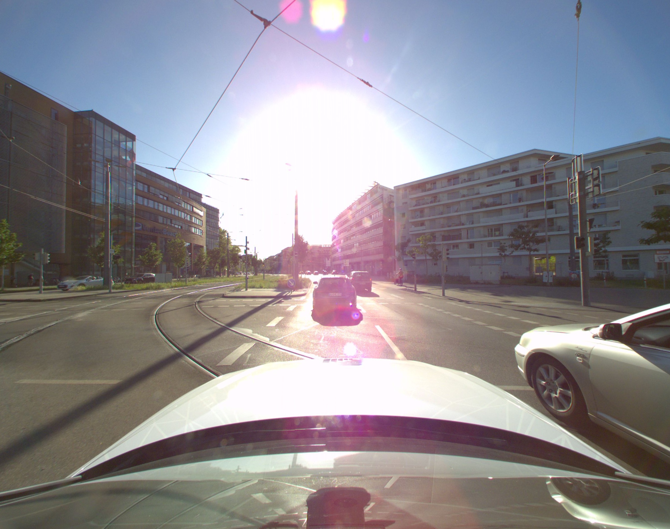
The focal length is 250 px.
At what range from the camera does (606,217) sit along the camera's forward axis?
120 ft

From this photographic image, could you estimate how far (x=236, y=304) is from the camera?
12598 mm

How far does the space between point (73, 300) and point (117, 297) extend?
87.3 inches

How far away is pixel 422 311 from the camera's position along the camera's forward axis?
32.7ft

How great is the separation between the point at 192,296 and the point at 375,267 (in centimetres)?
5767

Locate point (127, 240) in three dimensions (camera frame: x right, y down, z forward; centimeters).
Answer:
(-4163, -446, 4914)

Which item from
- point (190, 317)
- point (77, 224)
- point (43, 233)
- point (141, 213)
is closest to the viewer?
point (190, 317)

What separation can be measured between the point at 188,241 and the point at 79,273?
32501mm

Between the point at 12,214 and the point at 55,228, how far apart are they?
175 inches

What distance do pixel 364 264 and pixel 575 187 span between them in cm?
6567

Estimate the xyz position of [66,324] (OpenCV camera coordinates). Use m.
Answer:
(-8.40, 1.87, 7.70)

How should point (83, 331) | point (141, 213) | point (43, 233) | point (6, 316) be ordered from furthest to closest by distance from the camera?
point (141, 213)
point (43, 233)
point (6, 316)
point (83, 331)

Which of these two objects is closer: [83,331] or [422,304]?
[83,331]

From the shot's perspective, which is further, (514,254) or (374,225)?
(374,225)

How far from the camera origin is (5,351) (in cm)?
491

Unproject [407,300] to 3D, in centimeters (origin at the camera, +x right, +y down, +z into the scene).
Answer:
(394, 215, 1464)

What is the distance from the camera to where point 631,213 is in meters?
35.0

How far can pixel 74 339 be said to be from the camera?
579 cm

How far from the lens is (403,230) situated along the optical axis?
5930 centimetres

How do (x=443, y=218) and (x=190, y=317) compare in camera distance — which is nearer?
(x=190, y=317)

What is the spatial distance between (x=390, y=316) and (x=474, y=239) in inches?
1832

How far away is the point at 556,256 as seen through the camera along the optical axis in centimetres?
4367

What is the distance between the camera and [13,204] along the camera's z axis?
31.7 m
